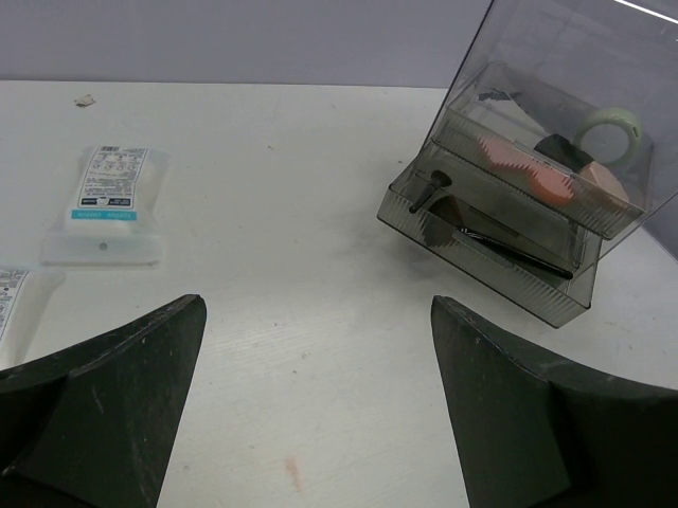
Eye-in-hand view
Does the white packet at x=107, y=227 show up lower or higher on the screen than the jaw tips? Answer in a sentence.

The white packet at x=107, y=227 is higher in the photo.

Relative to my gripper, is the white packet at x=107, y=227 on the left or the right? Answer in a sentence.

Compared with the jaws, the white packet at x=107, y=227 is off to the left.

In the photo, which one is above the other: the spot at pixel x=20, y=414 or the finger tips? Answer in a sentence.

The finger tips appear above the spot at pixel x=20, y=414 in the photo.

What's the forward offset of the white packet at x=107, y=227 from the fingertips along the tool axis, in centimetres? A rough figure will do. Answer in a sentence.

The remaining forward travel before the fingers are even with the white packet at x=107, y=227 is 21 centimetres.

